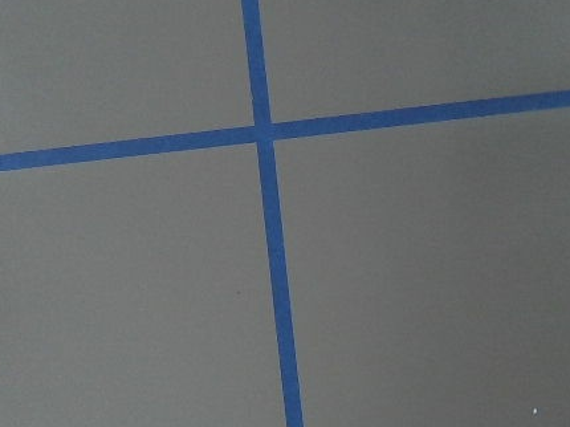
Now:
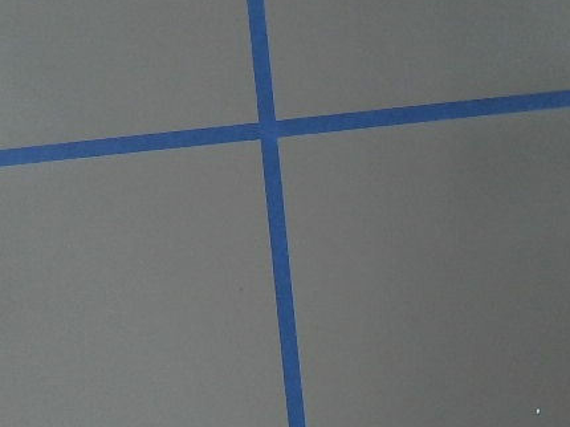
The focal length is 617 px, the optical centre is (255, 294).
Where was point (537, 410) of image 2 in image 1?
[534, 410]
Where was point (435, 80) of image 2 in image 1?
[430, 81]
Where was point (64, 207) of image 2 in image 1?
[61, 211]
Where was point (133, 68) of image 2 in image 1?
[129, 72]
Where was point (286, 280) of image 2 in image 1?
[284, 282]
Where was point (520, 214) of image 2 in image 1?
[516, 214]
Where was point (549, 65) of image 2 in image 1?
[544, 66]
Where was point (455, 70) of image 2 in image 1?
[450, 72]
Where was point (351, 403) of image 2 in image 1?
[349, 405]
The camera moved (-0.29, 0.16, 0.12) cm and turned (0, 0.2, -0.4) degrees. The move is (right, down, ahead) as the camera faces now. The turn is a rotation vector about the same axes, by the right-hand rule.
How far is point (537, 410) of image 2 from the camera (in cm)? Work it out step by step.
Same point in image 1: (534, 410)
Lens distortion: small
Without the rotation = (534, 410) rotated by (0, -0.2, 0.4) degrees = (531, 412)
Shift in x = 531 - 537 = -6 px, too small to triangulate
Estimated depth ≈ 35.9 cm
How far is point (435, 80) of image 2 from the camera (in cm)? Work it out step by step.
Same point in image 1: (430, 81)
Lens distortion: small
Without the rotation = (430, 81) rotated by (0, -0.2, 0.4) degrees = (429, 82)
Shift in x = 429 - 435 = -6 px, too small to triangulate
Estimated depth ≈ 35.9 cm
